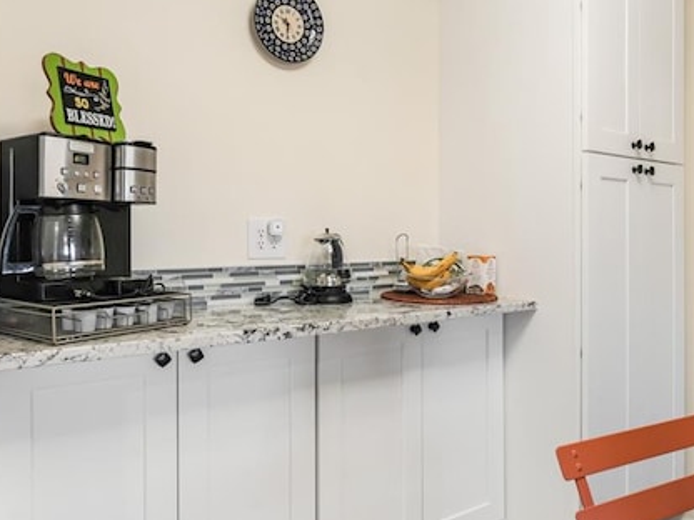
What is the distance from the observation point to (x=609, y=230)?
6.35ft

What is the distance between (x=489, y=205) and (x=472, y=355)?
0.55 m

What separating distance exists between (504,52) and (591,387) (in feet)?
3.87

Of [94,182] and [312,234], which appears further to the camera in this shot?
[312,234]

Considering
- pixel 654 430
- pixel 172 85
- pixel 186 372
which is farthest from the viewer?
pixel 172 85

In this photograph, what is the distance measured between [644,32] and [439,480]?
1690 mm

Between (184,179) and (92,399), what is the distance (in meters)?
0.72

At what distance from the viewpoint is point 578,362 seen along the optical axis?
1.88 metres

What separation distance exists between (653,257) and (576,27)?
85 centimetres

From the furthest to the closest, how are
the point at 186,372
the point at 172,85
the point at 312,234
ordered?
the point at 312,234
the point at 172,85
the point at 186,372

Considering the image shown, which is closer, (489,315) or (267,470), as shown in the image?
(267,470)

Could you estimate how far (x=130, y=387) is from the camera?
1.36 meters

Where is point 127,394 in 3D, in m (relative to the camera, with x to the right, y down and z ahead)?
(-0.51, 0.31, 1.36)

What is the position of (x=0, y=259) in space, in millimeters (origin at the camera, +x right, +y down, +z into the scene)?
(-778, -2, 1299)

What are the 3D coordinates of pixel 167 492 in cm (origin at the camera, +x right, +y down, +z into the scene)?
(-43, 56, 142)

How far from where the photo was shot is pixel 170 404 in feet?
4.65

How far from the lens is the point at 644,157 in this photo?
2053mm

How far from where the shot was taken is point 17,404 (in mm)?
1215

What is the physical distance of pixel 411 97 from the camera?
2294mm

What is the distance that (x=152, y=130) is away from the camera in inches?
66.4

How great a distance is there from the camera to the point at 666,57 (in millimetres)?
2123

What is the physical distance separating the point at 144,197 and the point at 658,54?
6.04 feet

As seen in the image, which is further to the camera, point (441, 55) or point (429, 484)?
point (441, 55)
